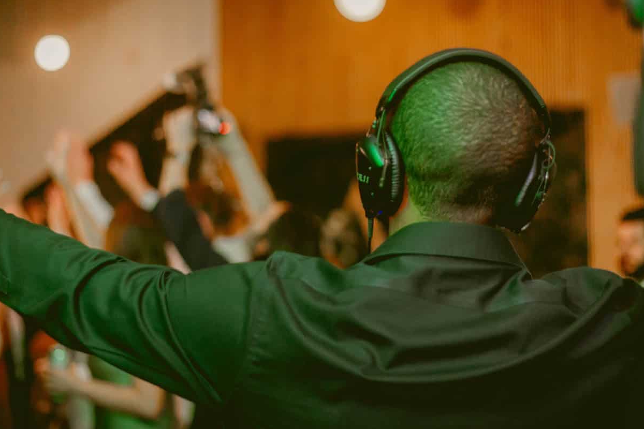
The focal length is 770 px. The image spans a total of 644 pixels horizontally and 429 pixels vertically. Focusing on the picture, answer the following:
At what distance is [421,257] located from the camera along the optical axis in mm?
843

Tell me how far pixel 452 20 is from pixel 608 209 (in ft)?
4.57

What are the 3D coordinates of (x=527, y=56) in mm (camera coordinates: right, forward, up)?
(1139, 4294, 878)

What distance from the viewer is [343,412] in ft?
2.56

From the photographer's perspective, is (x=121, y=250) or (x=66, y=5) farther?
(x=66, y=5)

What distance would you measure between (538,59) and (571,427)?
3.77m

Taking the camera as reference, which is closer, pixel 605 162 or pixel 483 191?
pixel 483 191

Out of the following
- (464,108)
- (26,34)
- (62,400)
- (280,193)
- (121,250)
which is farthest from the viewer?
(280,193)

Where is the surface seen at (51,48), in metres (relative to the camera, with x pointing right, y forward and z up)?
(-1.44, 4.02, 0.88)

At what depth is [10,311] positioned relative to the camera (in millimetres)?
2902

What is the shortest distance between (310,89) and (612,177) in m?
1.84

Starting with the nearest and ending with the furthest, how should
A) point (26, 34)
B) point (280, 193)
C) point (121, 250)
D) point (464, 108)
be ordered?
point (464, 108) < point (121, 250) < point (26, 34) < point (280, 193)

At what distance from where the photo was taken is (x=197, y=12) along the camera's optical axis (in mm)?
4873

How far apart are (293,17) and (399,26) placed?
2.30 feet

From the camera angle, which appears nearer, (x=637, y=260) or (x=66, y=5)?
(x=637, y=260)

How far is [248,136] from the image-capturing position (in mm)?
4895

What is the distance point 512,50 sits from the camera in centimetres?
434

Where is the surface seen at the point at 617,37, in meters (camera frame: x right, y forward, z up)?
(1.58, 4.16, 0.95)

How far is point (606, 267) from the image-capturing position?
13.0 ft

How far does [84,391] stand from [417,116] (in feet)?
5.94

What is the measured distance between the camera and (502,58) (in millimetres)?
860

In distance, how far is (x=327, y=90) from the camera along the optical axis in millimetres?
4749

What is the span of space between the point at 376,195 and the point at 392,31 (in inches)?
152
